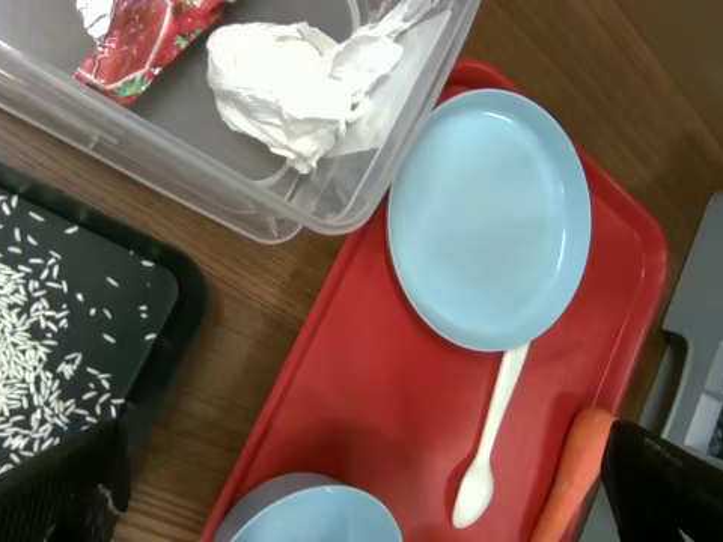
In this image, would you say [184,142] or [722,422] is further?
[722,422]

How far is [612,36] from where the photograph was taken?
0.420 meters

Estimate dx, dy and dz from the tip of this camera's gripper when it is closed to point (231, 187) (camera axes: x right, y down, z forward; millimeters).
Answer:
(-53, -68, 103)

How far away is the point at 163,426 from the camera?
276mm

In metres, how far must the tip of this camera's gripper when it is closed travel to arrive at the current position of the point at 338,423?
0.235

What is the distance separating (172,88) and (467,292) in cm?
23.2

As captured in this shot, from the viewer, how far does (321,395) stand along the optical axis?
12.40 inches

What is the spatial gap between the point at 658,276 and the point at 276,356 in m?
0.355

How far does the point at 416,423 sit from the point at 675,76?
0.408 meters

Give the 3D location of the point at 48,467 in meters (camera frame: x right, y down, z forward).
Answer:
(-0.047, 0.030, 0.073)

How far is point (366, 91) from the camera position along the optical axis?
0.810 feet

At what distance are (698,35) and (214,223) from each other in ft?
1.418

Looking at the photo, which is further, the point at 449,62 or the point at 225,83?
the point at 225,83

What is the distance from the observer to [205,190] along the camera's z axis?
0.271 m

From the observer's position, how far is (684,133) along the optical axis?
472 mm

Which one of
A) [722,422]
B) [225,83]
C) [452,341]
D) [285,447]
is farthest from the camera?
[722,422]

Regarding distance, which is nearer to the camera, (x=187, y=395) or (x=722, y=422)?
(x=187, y=395)

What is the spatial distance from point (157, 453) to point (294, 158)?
0.182 metres

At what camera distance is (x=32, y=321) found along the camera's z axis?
0.245 meters

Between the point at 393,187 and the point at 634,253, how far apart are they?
264 mm

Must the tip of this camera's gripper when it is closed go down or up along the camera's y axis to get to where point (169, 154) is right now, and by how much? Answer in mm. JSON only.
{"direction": "up", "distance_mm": 78}

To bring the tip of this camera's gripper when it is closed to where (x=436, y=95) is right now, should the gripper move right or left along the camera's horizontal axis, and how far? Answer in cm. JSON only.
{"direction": "right", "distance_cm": 3.3}

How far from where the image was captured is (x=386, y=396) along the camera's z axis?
33.5 centimetres

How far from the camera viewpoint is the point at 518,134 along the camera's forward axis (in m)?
0.364

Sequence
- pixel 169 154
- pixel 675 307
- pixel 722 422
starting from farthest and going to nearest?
pixel 675 307 → pixel 722 422 → pixel 169 154

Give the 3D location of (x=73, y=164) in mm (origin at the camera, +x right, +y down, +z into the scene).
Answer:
(-147, -54, 250)

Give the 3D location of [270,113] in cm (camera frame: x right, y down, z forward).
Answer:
(-4.6, -8.0, 25.0)
